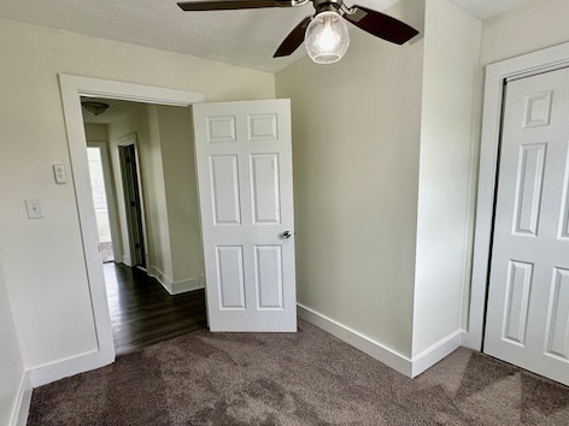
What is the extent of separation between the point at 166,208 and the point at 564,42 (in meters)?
3.65

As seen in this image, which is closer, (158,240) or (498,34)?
(498,34)

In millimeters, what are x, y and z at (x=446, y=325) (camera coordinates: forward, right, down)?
(2220, 1190, 834)

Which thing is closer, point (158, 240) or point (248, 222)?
point (248, 222)

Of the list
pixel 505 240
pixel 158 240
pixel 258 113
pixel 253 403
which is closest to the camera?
pixel 253 403

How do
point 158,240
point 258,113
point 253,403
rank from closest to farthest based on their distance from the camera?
1. point 253,403
2. point 258,113
3. point 158,240

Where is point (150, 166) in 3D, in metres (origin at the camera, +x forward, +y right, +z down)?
(4.08, -1.73, -0.58)

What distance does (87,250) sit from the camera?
2.18m

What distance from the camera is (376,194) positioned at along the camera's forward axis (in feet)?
7.04

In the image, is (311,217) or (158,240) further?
(158,240)

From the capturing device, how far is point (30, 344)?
2005 mm

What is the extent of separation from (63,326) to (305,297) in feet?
6.28

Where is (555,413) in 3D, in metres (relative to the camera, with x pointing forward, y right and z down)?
(1.63, 1.49, 1.11)

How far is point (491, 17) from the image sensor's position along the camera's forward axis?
6.88 feet

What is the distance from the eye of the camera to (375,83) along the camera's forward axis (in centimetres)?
208

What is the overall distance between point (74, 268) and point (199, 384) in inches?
46.3

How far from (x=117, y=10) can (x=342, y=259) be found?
7.18ft

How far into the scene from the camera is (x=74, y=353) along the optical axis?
7.04 ft

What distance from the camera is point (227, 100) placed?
2.81m

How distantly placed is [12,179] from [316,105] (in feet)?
7.01

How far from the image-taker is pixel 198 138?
2.55 meters

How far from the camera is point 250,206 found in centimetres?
260

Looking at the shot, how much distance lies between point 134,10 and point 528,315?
10.2ft
